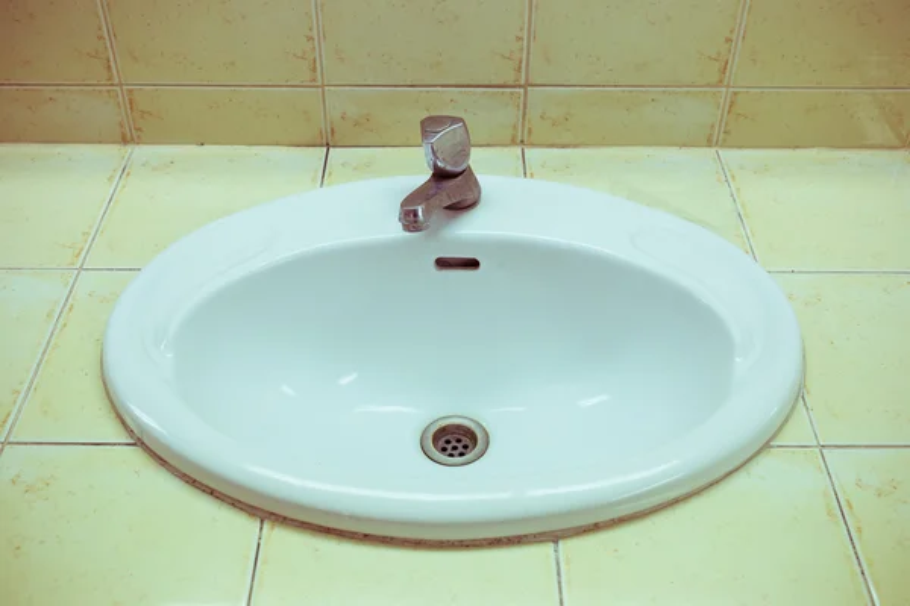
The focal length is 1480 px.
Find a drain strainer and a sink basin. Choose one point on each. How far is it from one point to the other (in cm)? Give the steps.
Drain strainer: at (454, 441), depth ≈ 132.9 cm
Sink basin: at (455, 334), depth ≈ 135.3 cm
Offset across the image ≈ 9.7 cm
Depth offset = 135.3 − 132.9 = 2.4 cm
Straight-line distance = √(offset across the image² + depth offset²) = √(9.7² + 2.4²) = 10.0 cm
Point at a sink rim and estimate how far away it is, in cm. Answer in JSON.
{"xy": [399, 509], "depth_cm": 107.5}
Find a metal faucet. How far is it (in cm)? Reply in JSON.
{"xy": [443, 174], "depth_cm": 129.2}
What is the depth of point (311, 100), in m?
1.435
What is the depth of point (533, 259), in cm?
132.4
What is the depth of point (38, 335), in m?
1.251
